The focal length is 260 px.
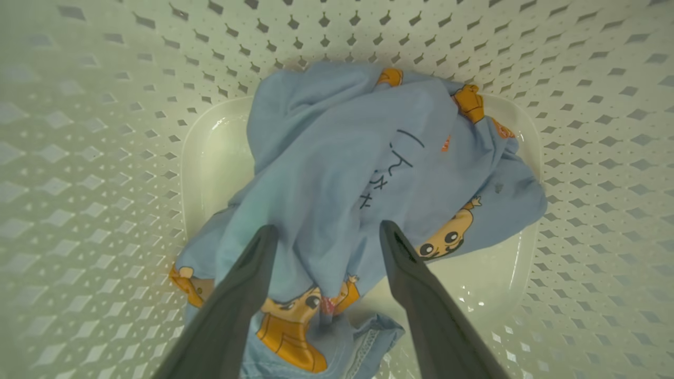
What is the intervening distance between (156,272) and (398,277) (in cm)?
13.4

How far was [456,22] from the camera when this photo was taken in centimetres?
9.7

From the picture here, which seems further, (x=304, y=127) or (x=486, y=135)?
(x=486, y=135)

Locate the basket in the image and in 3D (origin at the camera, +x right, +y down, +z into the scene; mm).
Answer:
[105, 158], at (-96, -11, 106)

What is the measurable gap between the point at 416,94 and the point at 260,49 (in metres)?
0.07

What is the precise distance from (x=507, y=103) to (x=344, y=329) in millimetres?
165

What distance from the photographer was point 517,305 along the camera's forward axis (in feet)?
0.58

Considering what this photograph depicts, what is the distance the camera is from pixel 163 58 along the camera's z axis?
98 mm

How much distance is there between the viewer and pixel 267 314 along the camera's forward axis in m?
0.12

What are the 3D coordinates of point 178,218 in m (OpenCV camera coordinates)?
(-0.093, 0.021, 0.153)

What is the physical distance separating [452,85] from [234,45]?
0.368 ft

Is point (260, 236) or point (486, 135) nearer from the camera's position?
point (260, 236)

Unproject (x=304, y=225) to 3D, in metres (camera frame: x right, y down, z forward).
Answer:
(-0.012, 0.017, 0.103)

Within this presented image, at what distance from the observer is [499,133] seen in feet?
0.45

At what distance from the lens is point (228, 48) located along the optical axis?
0.10 m

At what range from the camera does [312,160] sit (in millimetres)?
96

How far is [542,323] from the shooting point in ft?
0.52
